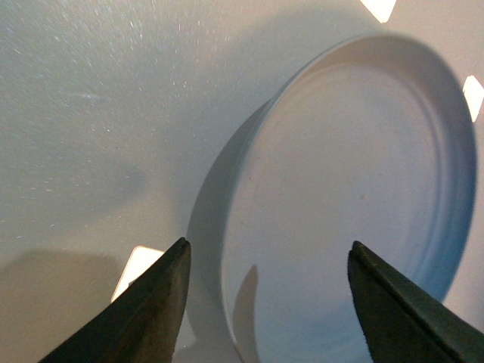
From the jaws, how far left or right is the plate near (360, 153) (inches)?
right 2.4

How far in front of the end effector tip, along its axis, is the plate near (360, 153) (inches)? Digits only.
3.3

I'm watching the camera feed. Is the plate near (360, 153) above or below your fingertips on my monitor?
above

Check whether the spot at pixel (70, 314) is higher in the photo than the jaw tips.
no

